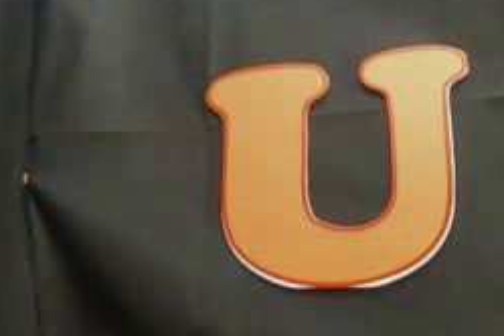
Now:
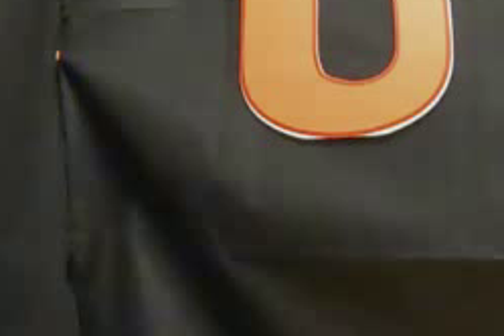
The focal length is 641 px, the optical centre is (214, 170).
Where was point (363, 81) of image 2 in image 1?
[356, 227]
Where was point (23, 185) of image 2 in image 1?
out of view
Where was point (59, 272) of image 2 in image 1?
out of view
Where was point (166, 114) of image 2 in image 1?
[143, 248]
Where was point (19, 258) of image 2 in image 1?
out of view
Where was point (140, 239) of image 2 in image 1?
out of view
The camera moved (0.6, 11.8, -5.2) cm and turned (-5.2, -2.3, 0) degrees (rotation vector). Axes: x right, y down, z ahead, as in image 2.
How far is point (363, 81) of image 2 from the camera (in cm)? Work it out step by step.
Match in image 1: (356, 227)
Lens distortion: too large to triangulate
Depth ≈ 71.3 cm
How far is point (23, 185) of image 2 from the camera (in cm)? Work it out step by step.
Match in image 1: out of view, so can't triangulate
Depth ≈ 86.1 cm
